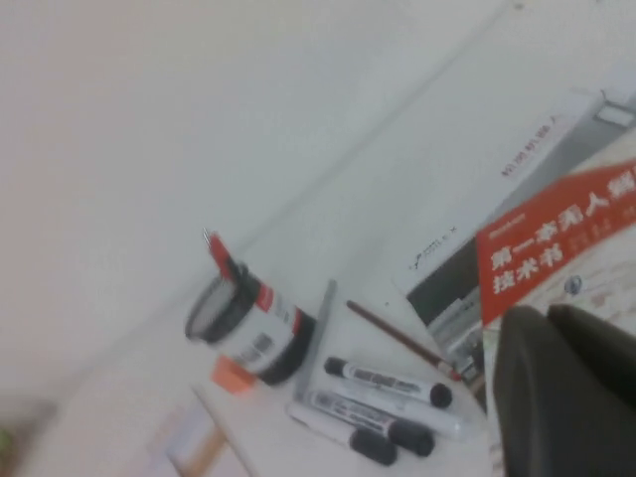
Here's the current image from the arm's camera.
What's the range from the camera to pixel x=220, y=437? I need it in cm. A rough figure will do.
Approximately 62 centimetres

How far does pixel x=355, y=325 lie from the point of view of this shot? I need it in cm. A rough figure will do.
Approximately 56 centimetres

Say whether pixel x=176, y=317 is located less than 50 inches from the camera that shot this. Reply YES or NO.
YES

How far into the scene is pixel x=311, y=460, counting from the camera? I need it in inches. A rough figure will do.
Approximately 19 inches

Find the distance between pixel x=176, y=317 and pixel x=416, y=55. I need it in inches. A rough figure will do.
Approximately 23 inches

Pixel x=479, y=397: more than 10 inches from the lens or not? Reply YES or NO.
YES

